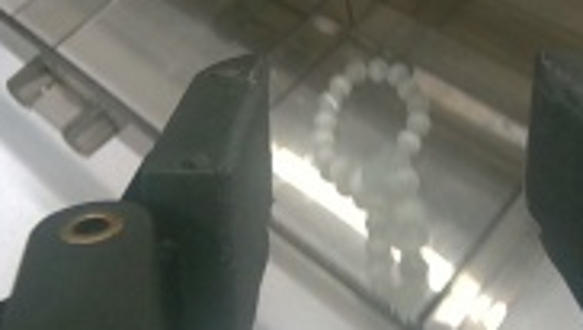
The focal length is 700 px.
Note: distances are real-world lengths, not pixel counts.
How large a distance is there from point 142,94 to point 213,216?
175 mm

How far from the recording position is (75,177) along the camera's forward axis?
22.9cm

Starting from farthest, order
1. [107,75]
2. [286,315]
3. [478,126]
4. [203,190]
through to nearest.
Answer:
[107,75] > [478,126] > [286,315] > [203,190]

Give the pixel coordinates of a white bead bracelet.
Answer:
(379, 165)

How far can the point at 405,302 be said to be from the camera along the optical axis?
187mm

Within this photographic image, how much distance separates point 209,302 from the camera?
3.18 inches

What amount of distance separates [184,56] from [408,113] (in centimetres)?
8.3

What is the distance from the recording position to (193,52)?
24.7 cm

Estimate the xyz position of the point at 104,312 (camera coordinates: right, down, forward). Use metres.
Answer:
(-0.016, 0.013, 0.063)

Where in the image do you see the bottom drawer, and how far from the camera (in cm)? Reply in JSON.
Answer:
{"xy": [155, 33], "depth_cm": 25.5}

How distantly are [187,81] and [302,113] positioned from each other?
0.145 ft

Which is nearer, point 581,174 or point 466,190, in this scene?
point 581,174

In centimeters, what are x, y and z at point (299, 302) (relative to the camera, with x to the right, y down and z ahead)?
(0.3, 3.7, 19.2)

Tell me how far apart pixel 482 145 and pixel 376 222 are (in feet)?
0.135

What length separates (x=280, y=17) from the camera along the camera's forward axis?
24.6 cm

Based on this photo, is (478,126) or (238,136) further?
(478,126)

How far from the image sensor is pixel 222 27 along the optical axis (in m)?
0.249

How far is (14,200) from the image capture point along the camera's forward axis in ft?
0.747

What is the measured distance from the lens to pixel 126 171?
226 millimetres
